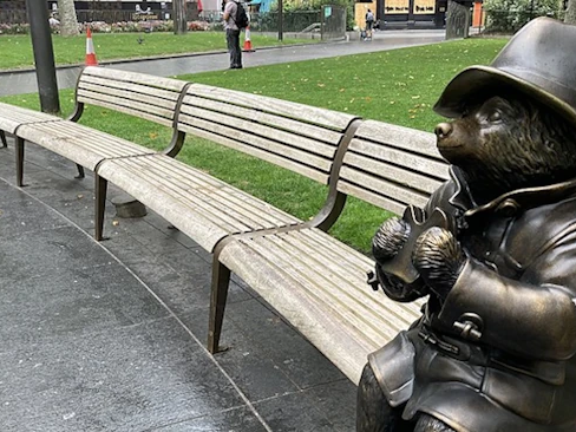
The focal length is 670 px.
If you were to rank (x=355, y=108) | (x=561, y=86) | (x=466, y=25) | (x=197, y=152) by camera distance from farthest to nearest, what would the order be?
(x=466, y=25) > (x=355, y=108) > (x=197, y=152) > (x=561, y=86)

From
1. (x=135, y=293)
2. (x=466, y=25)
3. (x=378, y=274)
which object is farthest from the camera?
(x=466, y=25)

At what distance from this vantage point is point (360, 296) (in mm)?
2454

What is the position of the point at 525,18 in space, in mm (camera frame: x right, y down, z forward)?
(8464, -7041, 24078)

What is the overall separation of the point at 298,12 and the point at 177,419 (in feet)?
96.6

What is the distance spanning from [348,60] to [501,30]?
494 inches

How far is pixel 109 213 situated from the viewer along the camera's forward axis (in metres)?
4.89

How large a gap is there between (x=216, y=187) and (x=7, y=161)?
11.3 feet

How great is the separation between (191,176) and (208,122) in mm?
581

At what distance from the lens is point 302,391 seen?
8.93 feet

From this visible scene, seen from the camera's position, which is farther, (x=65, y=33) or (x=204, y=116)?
(x=65, y=33)

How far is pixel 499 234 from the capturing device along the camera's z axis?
1.42 metres

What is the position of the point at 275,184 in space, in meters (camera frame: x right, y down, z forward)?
(-0.10, -0.25, 5.27)

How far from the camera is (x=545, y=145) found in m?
1.33

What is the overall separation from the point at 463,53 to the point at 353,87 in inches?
264

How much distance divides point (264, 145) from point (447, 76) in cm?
813

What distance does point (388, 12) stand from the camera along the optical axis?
45.1 meters

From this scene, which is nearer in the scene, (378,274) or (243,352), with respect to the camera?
(378,274)

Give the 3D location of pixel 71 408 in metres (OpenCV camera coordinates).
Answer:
(-0.85, 0.76, 2.61)

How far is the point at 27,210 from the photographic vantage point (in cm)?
494

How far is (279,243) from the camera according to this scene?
2.96 meters

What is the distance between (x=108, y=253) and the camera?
4.15 meters

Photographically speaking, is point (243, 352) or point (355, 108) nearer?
point (243, 352)
